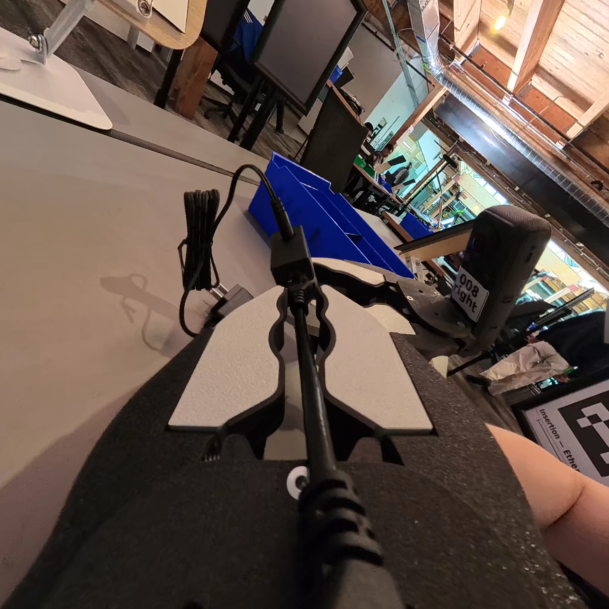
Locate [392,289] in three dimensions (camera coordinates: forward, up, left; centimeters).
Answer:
(21.6, 1.3, -7.4)

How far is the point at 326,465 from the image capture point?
0.181 ft

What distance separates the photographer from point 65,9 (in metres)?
0.276

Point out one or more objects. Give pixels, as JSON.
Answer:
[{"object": "black ethernet cord", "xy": [310, 379]}]

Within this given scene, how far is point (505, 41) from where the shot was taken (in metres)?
4.189

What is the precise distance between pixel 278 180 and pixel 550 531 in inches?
22.24

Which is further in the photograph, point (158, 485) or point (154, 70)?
point (154, 70)

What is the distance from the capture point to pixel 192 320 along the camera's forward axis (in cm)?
22.9

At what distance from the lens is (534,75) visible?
4284mm

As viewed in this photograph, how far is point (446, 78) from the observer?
4869 mm

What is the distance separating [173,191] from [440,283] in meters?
1.458

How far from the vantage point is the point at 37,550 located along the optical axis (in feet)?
0.350

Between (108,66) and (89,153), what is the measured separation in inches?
121.35

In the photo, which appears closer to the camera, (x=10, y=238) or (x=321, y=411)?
(x=321, y=411)

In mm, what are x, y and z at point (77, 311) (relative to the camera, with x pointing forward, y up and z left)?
(174, -4, 155)

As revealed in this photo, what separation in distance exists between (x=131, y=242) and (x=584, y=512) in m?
0.555

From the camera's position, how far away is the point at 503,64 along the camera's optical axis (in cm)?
449.2

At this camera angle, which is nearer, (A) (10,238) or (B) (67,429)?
(B) (67,429)
